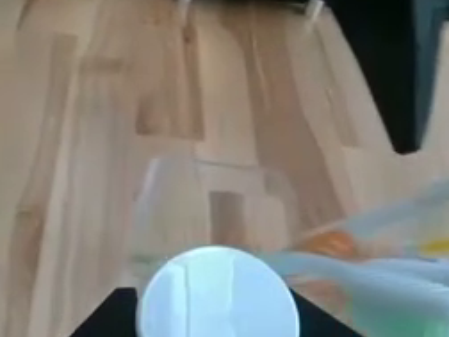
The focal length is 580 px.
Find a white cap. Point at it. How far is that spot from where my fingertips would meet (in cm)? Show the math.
Where the fingertips would meet: at (206, 306), depth ~ 10.9 cm
White cap: at (216, 323), depth ~ 8.0 cm
Forward = object depth - fingertip depth = 8.0 - 10.9 = -2.9 cm
Right of the fingertips ~ -0.1 cm
Down from the fingertips ~ -0.3 cm
Straight-line distance = sqrt(forward**2 + right**2 + down**2) = sqrt((-2.9)**2 + (-0.1)**2 + (-0.3)**2) = 2.9 cm
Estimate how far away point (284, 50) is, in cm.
42.6
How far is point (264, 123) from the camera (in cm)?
37.1
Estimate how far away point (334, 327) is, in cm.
8.5
